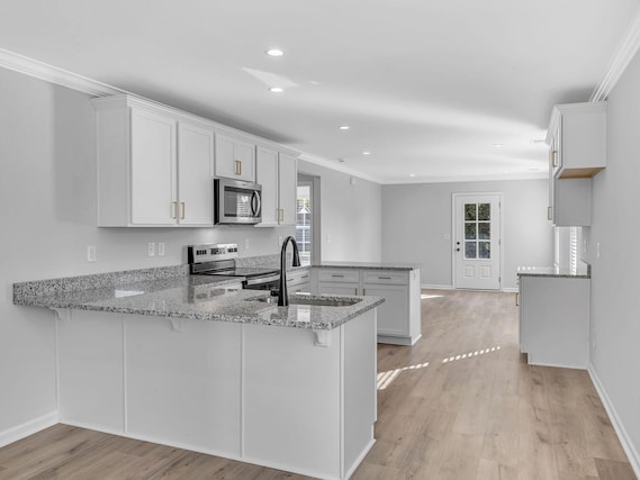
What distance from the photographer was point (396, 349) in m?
5.24

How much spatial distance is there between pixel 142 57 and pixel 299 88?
1.14 metres

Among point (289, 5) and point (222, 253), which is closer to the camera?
point (289, 5)

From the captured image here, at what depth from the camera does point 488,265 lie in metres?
9.89

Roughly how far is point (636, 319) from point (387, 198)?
26.3 ft

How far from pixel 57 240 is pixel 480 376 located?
11.3ft

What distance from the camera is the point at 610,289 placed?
11.4 ft

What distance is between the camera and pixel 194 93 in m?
3.89

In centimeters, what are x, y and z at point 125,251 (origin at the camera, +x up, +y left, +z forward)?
(-9, 149, 391)

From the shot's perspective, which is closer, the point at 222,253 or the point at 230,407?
the point at 230,407

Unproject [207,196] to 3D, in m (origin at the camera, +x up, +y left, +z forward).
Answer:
(0.38, 0.97, 4.41)

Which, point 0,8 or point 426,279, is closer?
point 0,8

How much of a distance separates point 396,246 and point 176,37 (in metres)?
8.25

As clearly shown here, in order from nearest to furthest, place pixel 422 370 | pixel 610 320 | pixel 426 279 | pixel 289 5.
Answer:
pixel 289 5
pixel 610 320
pixel 422 370
pixel 426 279

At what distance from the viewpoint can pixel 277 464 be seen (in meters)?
2.69

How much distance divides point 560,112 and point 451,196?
644 cm

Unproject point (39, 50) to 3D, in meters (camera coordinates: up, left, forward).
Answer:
(1.10, 1.62, 2.96)

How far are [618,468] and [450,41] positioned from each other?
2.48 meters

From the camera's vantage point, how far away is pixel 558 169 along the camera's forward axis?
3.99 metres

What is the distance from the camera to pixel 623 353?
3031mm

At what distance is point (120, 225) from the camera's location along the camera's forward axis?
359 cm

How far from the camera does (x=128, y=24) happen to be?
259cm

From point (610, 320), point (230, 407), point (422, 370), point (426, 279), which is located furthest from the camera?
point (426, 279)
